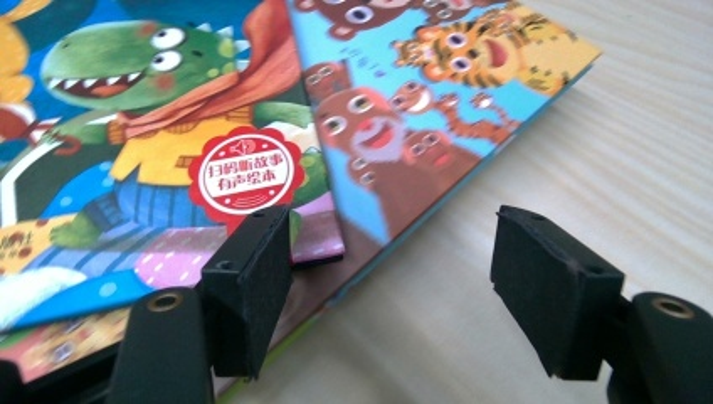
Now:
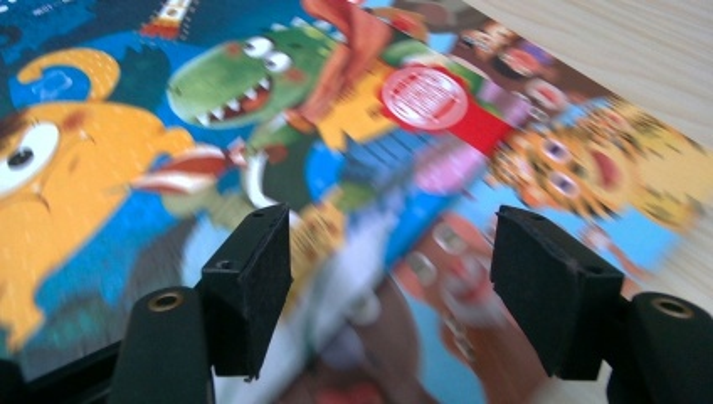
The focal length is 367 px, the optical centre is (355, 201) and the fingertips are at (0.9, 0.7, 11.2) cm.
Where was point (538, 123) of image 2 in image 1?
[445, 20]
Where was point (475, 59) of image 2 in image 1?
out of view
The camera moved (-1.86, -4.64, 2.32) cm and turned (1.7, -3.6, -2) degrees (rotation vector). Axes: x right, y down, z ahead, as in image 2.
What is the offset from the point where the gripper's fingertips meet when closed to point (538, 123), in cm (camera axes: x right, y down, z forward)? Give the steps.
In image 1: (445, 20)
Lens distortion: small
With the camera's turn undone = (445, 20) rotated by (-1.7, 3.6, 2) degrees = (475, 34)
Parallax in y = 34 - 123 = -89 px
Pixels from centre = 34 - 201 = -167 px
Depth = (focal length * move down - pixels from centre * move ahead) / parallax = (367 * (-4.64) - (-167) * 2.32) / (-89) = (-1702.88 - (-387.44)) / (-89) = -1315.44 / (-89) = 14.8 cm
Right of the camera = (x - centre x) * depth / focal length = (538 - 355) * 14.8 / 367 = 7.4 cm
Down from the camera = (y - centre y) * depth / focal length = (123 - 201) * 14.8 / 367 = -3.1 cm
From the fingertips = (right, down, depth) - fingertips = (7.4, -3.1, 14.8) - (0.9, 0.7, 11.2) = (6.5, -3.8, 3.6) cm
Between the fingers? no
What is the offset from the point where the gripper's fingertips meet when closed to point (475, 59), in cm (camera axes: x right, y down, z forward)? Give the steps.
In image 1: out of view, so can't triangulate
Depth ≈ 16.5 cm
Right of the camera = (x - centre x) * depth / focal length = (475 - 355) * 16.5 / 367 = 5.4 cm
Down from the camera = (y - centre y) * depth / focal length = (59 - 201) * 16.5 / 367 = -6.4 cm
From the fingertips = (right, down, depth) - fingertips = (5.4, -6.4, 16.5) - (0.9, 0.7, 11.2) = (4.5, -7.1, 5.3) cm
Between the fingers? no
